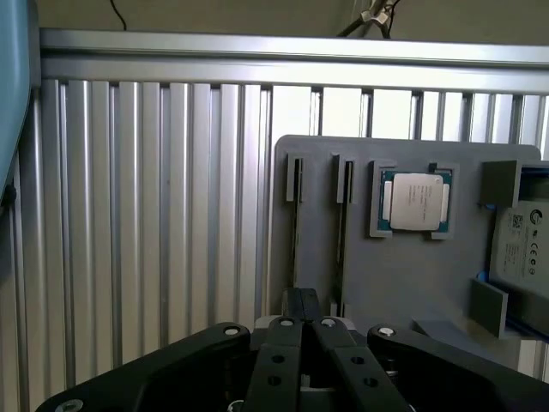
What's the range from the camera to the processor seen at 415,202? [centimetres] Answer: The camera is 25.1 cm from the processor seen at 415,202.
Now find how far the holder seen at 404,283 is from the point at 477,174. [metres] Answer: That's roughly 0.103 m.
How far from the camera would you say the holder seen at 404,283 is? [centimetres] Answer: That's 27.1 cm.
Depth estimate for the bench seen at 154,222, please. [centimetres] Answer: 27.5 cm from the camera.
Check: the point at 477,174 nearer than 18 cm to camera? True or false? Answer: False
